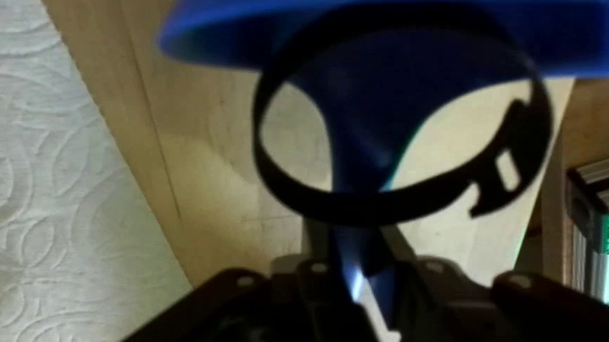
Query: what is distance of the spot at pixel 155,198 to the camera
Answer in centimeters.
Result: approximately 17.9 centimeters
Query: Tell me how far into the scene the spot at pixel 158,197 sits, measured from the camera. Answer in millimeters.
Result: approximately 179 millimeters
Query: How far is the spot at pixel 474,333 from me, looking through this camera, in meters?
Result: approximately 0.098 meters
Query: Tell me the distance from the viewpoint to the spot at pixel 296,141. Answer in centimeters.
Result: approximately 17.4 centimeters
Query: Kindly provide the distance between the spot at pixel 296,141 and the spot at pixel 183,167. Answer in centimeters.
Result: approximately 3.9 centimeters
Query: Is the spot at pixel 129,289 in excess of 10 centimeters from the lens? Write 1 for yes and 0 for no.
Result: 1
